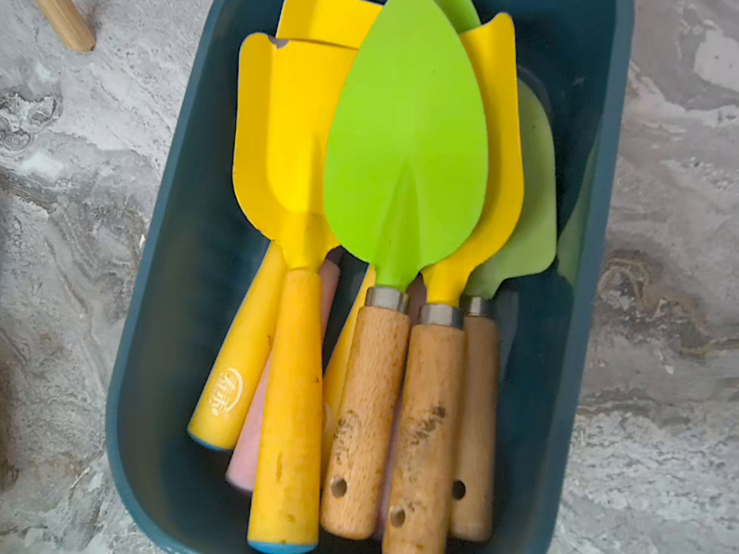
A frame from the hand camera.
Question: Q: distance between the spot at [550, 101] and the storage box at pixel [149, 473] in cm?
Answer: It's about 22.8 centimetres.

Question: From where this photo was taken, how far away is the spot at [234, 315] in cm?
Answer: Looks like 24.4 centimetres.

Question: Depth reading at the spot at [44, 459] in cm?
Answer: The depth is 26.4 centimetres.

